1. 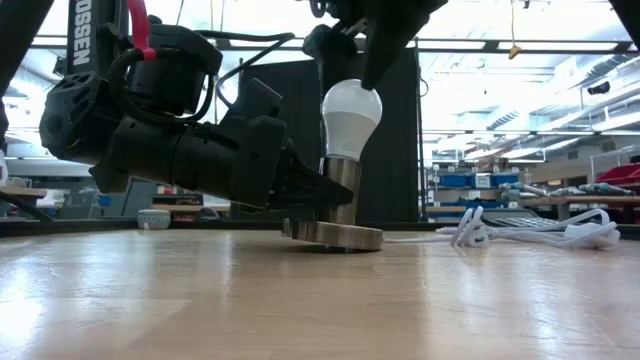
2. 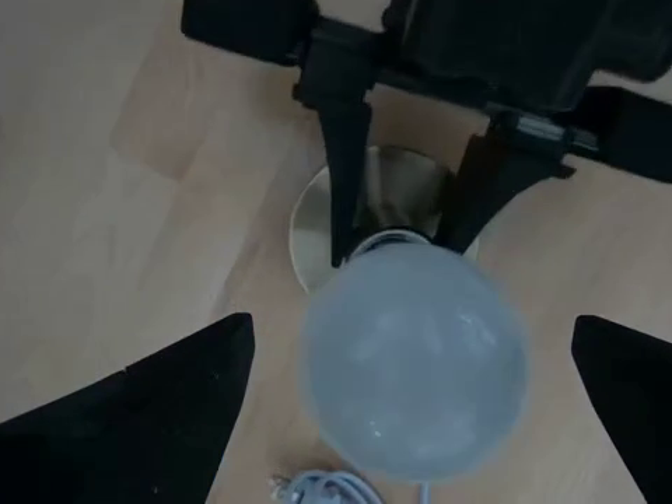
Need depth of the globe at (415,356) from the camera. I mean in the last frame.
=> 10.2 cm
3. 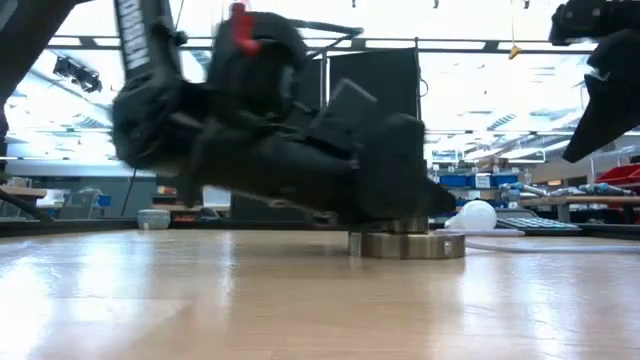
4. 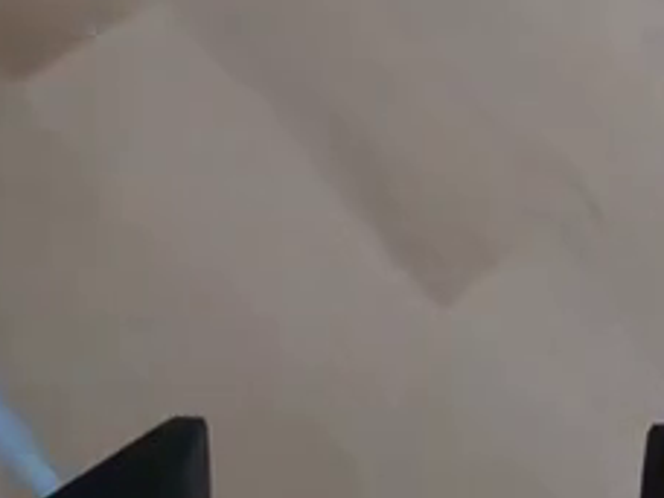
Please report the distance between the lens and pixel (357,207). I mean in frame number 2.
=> 19.0 cm
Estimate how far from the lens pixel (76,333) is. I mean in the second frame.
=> 25.9 cm
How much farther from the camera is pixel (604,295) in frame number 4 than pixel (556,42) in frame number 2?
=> 13.7 cm
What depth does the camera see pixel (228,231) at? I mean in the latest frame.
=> 22.0 cm
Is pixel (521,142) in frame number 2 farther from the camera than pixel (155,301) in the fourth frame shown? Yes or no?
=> No
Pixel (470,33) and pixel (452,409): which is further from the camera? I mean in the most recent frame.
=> Pixel (470,33)
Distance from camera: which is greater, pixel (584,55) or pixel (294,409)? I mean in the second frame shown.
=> Pixel (294,409)
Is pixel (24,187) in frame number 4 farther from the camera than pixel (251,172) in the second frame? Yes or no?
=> No
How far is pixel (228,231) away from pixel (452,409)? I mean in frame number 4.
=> 6.6 cm
